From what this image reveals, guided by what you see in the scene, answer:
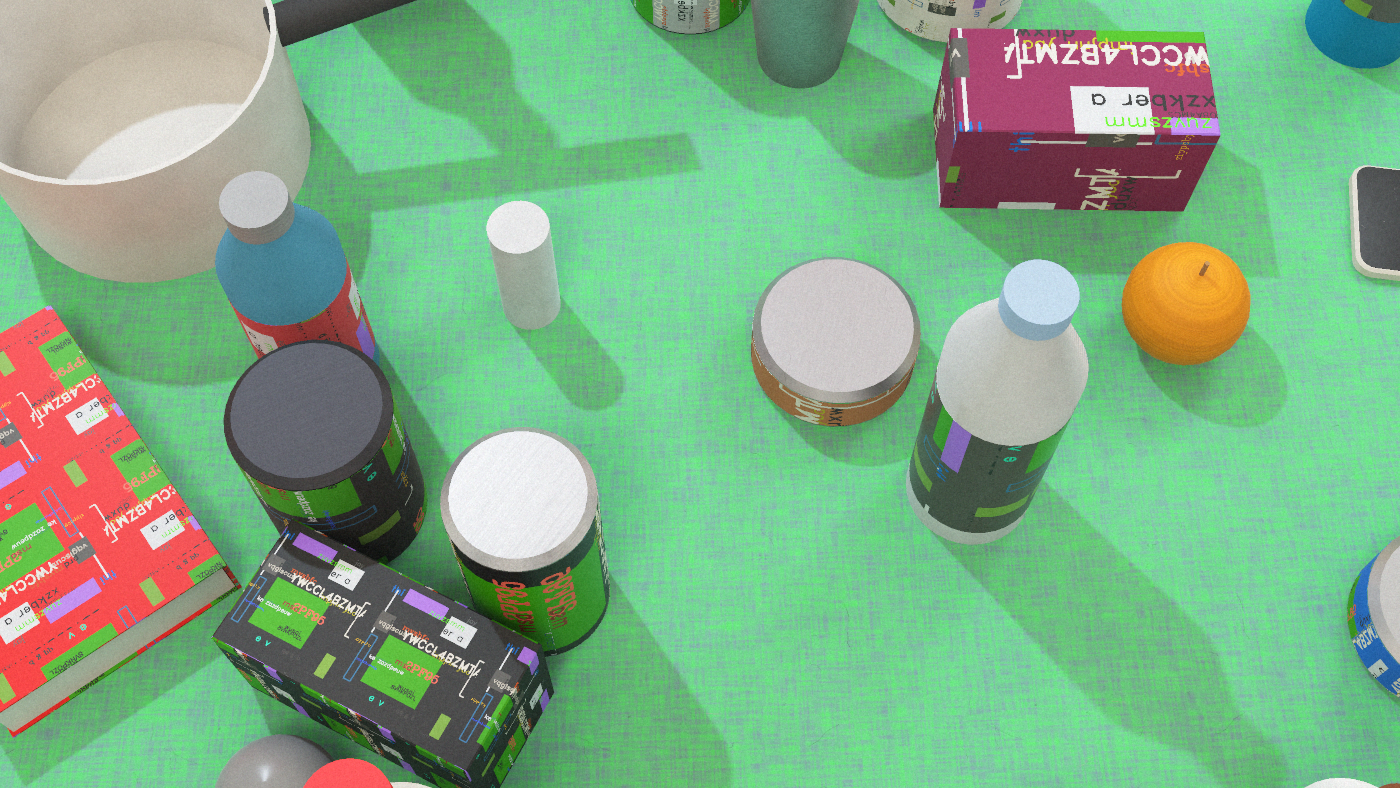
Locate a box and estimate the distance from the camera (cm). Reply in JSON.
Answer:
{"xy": [1073, 119], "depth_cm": 82.0}

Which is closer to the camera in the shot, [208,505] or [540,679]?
[540,679]

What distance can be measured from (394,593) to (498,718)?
0.241 feet

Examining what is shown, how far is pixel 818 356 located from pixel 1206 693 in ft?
0.802

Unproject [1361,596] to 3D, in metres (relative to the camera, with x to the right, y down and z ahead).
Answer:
(0.311, 0.095, 0.753)

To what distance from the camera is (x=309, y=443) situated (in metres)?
0.692

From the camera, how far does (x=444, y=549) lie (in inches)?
31.00

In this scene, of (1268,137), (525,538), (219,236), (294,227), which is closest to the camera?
(525,538)

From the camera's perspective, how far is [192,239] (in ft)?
2.729

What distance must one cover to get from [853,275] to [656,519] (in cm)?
16.0

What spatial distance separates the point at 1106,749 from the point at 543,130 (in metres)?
0.448

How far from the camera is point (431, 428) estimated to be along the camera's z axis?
0.818 meters

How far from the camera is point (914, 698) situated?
754 millimetres

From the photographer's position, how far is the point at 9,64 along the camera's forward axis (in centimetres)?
86.9

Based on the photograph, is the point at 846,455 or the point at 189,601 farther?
the point at 846,455

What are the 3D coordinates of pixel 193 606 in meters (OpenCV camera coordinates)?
(-0.242, 0.102, 0.765)

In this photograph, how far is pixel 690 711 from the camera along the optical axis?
75.1cm

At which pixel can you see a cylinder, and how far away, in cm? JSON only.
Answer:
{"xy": [524, 264], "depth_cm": 78.7}

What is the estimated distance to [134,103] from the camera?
90.5 cm
